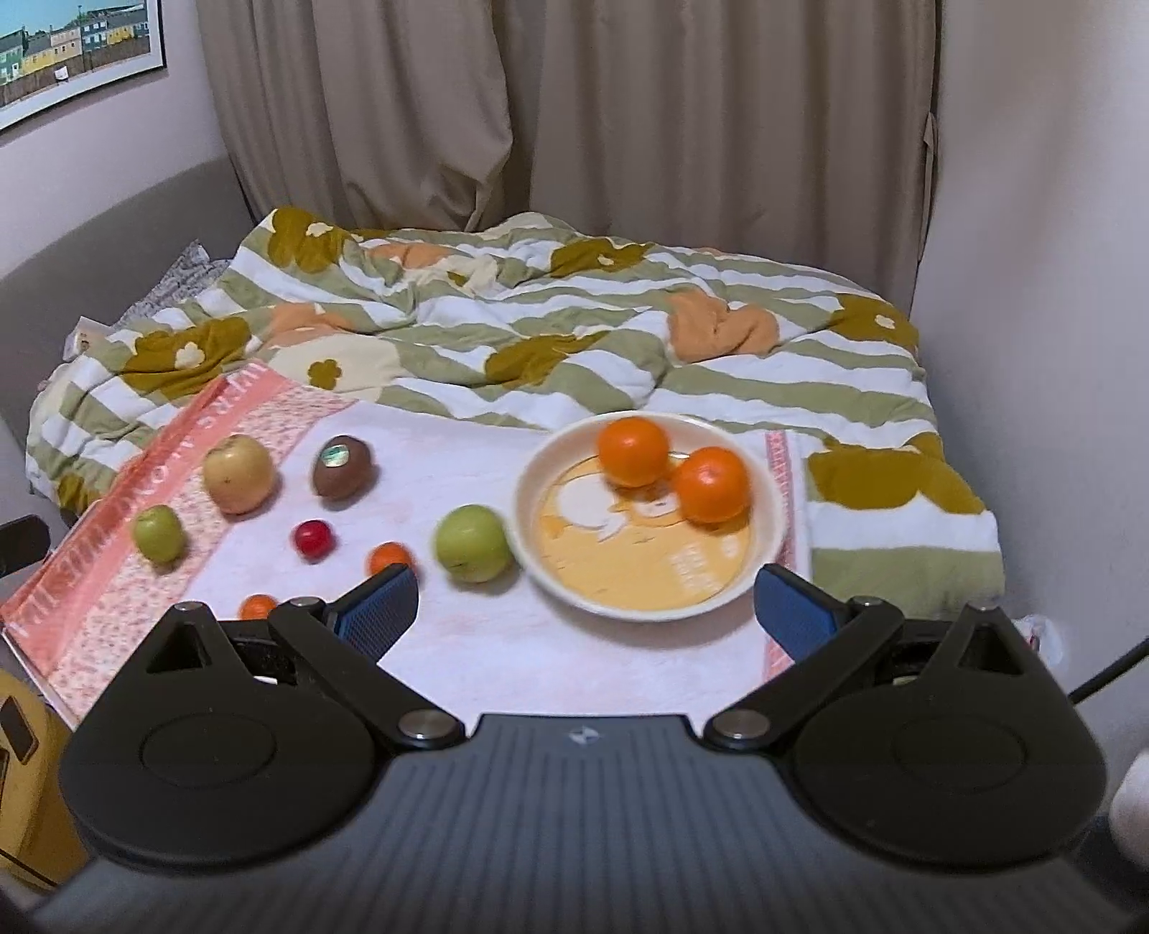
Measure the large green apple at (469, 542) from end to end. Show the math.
True size: about 5.5 cm
Edges: (458, 507), (482, 584)
Apparent size = sqrt((482 - 458)^2 + (584 - 507)^2) = 81 px
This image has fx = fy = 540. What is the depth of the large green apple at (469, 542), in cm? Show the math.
Depth = focal length * true size / apparent size = 540 * 5.5 / 81 = 36.7 cm
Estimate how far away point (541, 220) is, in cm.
138.4
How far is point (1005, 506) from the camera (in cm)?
70.6
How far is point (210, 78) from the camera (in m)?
1.160
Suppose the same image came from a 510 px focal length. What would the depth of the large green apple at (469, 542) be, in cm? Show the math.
Depth = focal length * true size / apparent size = 510 * 5.5 / 81 = 34.6 cm
